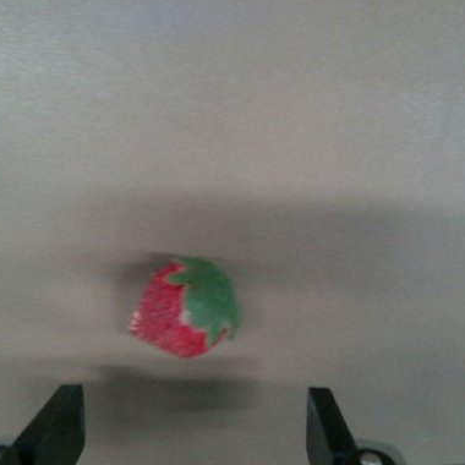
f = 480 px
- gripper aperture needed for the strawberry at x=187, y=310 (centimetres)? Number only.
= 3.2
